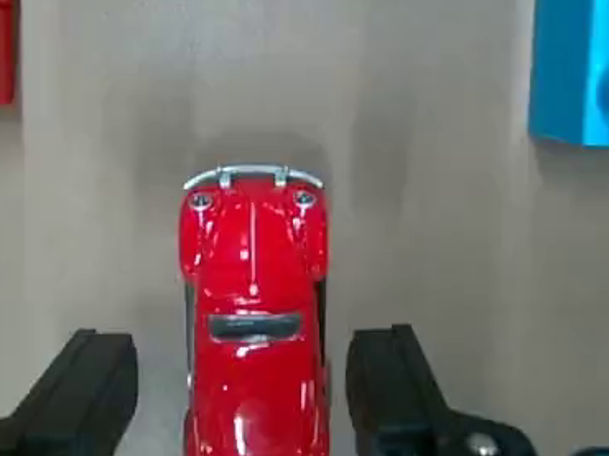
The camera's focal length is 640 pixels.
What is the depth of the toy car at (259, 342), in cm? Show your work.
Physical span ≈ 4.0 cm
Edge pixels: (187, 343), (325, 342)
Span in pixels = √((325 - 187)² + (343 - 342)²) = 138 px
Distance = focal length · physical span / span in pixels = 640 · 4.0 / 138 = 18.6 cm
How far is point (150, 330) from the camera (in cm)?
21.2
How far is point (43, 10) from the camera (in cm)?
19.9
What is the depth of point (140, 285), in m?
0.211
